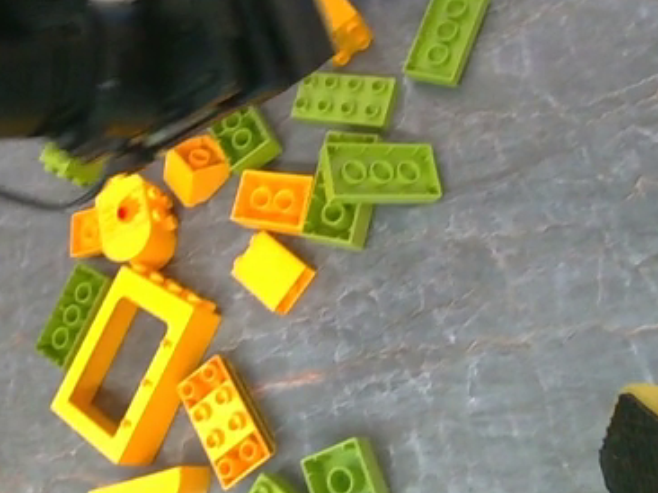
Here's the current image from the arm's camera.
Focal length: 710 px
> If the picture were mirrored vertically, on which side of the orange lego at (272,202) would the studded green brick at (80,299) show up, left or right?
left
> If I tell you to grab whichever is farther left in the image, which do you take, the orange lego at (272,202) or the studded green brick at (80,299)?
the studded green brick
